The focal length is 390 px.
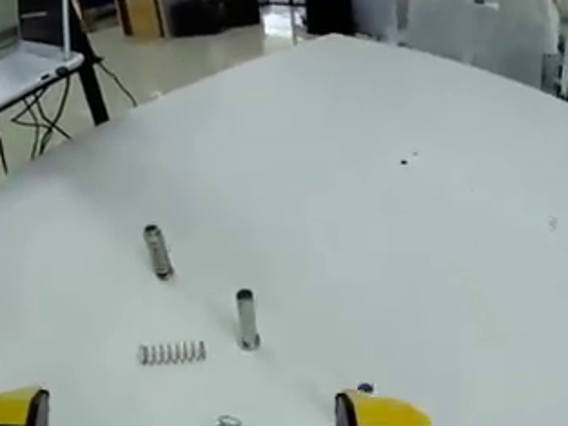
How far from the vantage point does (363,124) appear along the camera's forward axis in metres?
0.586

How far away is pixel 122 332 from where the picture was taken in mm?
289

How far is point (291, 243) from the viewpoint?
1.236 ft

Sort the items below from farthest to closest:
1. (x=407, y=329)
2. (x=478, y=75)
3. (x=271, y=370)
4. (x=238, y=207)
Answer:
(x=478, y=75), (x=238, y=207), (x=407, y=329), (x=271, y=370)

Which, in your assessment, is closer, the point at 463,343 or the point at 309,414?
the point at 309,414

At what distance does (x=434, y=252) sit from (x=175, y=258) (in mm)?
258

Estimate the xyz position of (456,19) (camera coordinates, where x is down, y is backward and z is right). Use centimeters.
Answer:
(-56.5, -96.7, 55.0)

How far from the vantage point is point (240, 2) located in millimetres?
4739

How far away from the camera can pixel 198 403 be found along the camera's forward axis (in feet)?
0.802

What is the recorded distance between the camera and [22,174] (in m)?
0.508

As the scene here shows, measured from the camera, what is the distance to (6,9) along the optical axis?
396.6 centimetres

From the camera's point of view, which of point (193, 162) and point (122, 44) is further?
point (122, 44)

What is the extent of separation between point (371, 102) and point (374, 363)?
0.500 metres

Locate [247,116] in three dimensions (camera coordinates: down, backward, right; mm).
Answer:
(-157, -616, -55)

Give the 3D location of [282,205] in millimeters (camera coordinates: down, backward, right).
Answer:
(-8, -425, -2)

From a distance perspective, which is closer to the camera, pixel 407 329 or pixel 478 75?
pixel 407 329

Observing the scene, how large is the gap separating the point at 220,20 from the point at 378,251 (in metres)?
5.149

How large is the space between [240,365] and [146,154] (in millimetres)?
368

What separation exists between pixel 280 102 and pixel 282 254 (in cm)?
37.6

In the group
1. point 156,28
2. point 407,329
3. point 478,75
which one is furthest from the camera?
point 156,28

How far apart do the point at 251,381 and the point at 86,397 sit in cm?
12.7

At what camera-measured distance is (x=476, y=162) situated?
501 millimetres

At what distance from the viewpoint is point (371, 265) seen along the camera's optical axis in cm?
35.3
